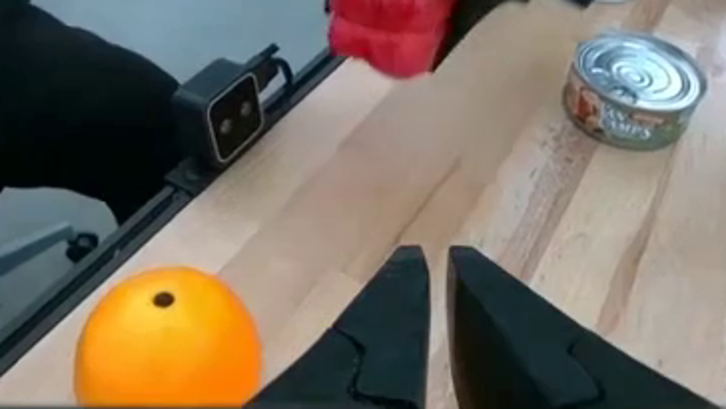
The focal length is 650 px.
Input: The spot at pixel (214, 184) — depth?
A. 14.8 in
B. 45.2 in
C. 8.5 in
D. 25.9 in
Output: A
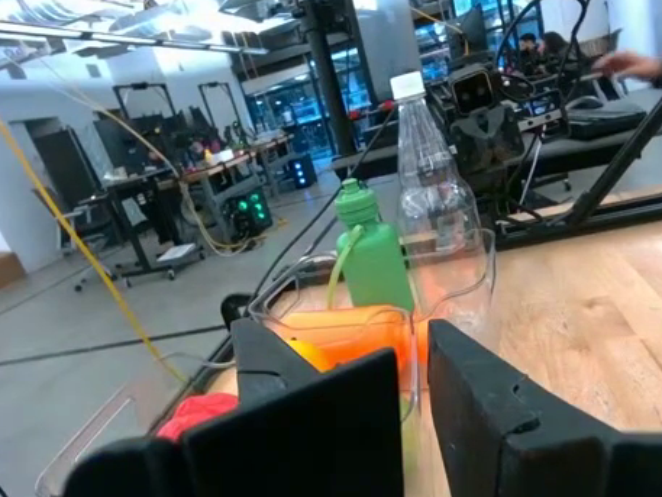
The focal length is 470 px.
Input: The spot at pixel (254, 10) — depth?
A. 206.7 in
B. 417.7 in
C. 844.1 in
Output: A
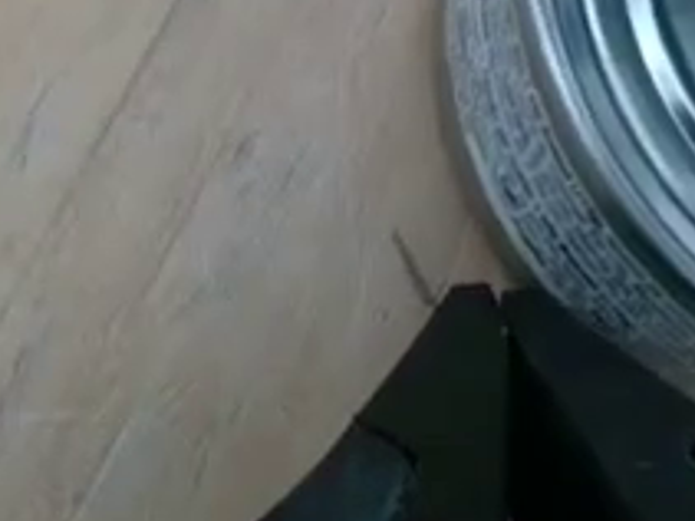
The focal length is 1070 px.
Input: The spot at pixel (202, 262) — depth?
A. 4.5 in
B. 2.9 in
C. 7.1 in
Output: A
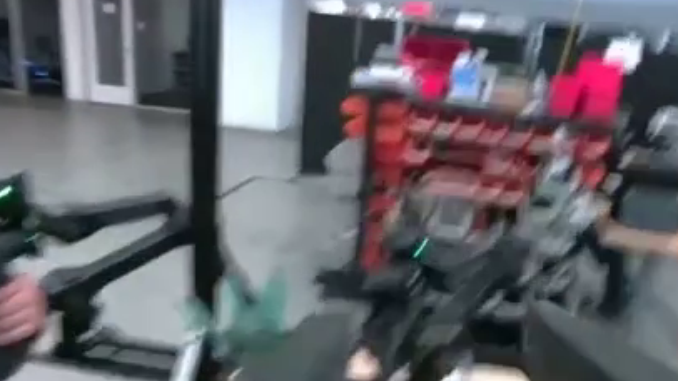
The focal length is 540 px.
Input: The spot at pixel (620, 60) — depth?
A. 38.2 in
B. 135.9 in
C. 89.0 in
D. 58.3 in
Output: C
